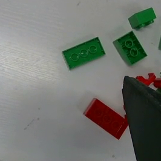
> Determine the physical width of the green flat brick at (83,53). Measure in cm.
A grasp on the green flat brick at (83,53) requires a jaw opening of about 3.1cm.
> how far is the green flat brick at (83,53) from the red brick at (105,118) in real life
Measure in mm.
The segment joining the red brick at (105,118) and the green flat brick at (83,53) has a length of 107mm.
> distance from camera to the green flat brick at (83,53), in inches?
The green flat brick at (83,53) has a depth from the camera of 15.0in.
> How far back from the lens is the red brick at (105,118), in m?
The camera is separated from the red brick at (105,118) by 0.361m.
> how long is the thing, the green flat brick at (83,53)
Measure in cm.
Measured end to end, the green flat brick at (83,53) is approximately 6.4cm.
